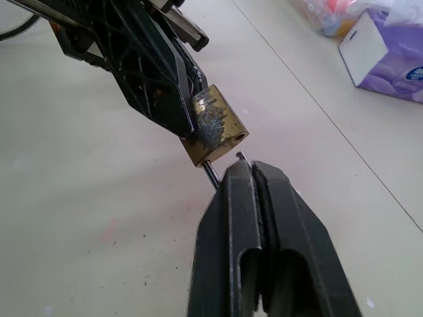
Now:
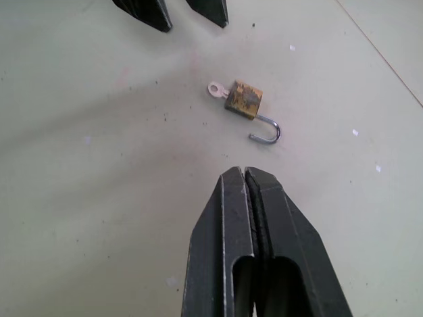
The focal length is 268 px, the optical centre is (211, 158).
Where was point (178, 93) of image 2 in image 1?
[176, 273]
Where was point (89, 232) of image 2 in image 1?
out of view
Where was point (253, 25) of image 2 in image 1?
hidden
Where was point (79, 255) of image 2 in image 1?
out of view
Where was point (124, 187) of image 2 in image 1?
out of view
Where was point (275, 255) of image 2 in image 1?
on the gripper
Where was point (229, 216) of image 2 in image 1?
on the gripper
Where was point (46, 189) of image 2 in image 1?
out of view
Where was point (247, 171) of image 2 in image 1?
on the gripper
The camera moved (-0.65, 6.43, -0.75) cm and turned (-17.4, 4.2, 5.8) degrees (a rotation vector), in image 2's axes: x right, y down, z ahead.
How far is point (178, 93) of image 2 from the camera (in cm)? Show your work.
In image 1: (176, 273)
Lens distortion: small
Corrected for the turn = (176, 273) rotated by (17.4, -4.2, -5.8) degrees = (166, 190)
Shift in y = 190 - 93 = 97 px
Pixels from centre = 190 - 158 = 32 px
Depth = (focal length * move down - pixels from centre * move ahead) / shift = (268 * 6.43 - 32 * (-0.75)) / 97 = (1723.24 - (-24)) / 97 = 1747.24 / 97 = 18.0 cm
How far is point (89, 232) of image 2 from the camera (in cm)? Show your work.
In image 1: out of view, so can't triangulate
Depth ~ 13.2 cm
